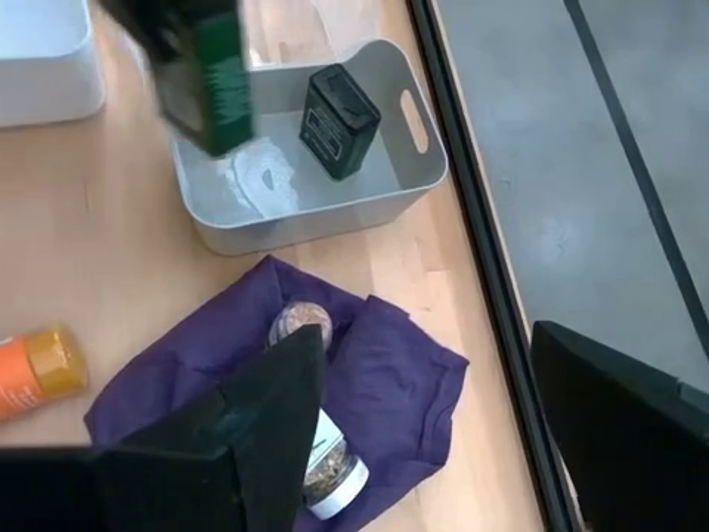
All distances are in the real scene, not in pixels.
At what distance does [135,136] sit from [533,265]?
4.156 ft

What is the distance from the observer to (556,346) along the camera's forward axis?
89mm

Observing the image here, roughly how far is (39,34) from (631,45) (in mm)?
2180

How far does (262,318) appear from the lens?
1.197 feet

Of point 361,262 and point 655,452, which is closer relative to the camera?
point 655,452

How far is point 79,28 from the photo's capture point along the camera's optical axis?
0.42 meters

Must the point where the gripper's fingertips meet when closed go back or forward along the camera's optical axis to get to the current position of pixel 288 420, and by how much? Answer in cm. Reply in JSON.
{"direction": "back", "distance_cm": 2.8}

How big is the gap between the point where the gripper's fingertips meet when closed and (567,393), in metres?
0.03

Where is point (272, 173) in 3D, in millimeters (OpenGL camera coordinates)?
(-71, 80, -420)

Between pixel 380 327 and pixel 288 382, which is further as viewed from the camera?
pixel 380 327

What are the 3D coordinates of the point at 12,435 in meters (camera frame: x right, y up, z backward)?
(-0.223, -0.111, -0.321)

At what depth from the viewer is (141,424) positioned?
316 mm

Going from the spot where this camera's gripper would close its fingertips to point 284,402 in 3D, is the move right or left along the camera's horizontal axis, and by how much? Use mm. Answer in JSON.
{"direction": "left", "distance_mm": 28}

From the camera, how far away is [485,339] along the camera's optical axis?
41.4 cm

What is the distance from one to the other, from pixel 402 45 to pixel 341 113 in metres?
0.20

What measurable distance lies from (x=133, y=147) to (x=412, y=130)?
0.788 ft

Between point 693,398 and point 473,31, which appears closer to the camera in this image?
point 693,398

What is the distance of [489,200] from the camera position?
443 mm

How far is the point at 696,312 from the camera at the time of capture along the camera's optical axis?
4.973 feet

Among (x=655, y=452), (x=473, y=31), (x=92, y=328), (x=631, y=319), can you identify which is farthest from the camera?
(x=473, y=31)

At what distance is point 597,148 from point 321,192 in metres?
1.57

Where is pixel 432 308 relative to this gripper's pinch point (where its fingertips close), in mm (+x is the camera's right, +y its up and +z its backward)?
(52, -18, -305)

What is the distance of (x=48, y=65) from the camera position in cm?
33.7

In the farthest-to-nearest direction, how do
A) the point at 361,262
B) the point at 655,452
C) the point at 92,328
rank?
the point at 361,262 → the point at 92,328 → the point at 655,452

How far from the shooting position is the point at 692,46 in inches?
78.46

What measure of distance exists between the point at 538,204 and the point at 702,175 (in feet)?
2.54

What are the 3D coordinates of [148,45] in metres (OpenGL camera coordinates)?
(-0.101, 0.109, -0.239)
